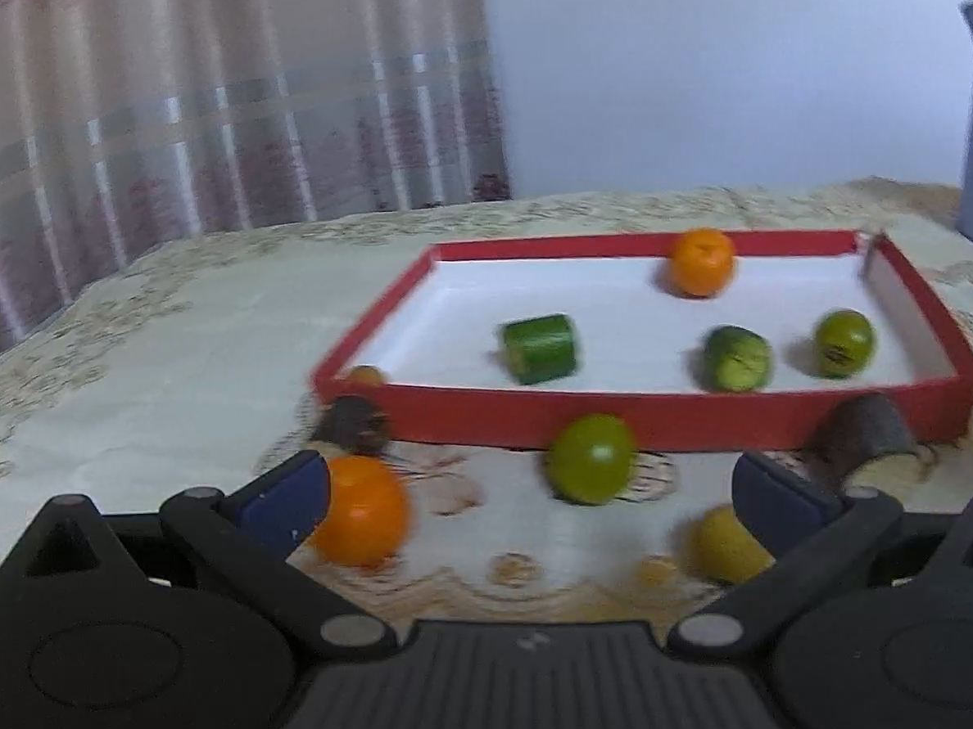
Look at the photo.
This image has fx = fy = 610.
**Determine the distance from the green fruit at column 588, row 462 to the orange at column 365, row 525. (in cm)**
8.6

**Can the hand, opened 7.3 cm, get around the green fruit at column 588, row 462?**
yes

